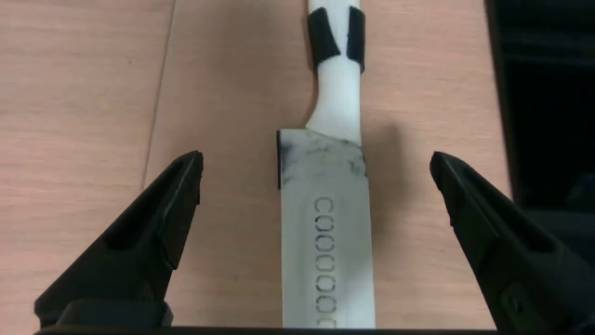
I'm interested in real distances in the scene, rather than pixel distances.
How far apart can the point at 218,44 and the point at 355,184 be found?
110 mm

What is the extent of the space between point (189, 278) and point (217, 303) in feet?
0.055

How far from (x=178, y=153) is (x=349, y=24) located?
111mm

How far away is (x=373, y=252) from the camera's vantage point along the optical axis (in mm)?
143

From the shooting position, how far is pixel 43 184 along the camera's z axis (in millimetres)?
143

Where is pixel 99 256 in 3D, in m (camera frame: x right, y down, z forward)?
(-0.048, 0.022, 0.073)

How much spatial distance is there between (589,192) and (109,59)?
0.267m

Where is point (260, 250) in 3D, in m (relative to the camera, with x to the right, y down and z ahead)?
(-0.016, 0.040, 0.141)

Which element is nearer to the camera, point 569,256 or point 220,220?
point 569,256

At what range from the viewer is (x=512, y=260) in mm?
80

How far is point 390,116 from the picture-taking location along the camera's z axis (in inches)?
6.43

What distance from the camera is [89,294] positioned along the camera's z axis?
0.065 metres

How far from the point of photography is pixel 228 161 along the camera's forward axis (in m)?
0.152

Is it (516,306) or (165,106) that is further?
(165,106)

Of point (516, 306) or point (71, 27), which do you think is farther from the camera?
point (71, 27)

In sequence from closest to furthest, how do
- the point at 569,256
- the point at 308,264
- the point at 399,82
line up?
the point at 569,256 → the point at 308,264 → the point at 399,82

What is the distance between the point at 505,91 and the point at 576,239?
0.278 feet

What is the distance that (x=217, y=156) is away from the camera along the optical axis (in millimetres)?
152

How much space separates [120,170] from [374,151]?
127mm

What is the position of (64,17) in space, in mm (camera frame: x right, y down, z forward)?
(-131, -84, 171)

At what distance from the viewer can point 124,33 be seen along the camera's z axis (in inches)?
6.69

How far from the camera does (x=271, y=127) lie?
0.158m

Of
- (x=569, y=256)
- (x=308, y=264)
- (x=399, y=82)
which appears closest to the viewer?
(x=569, y=256)
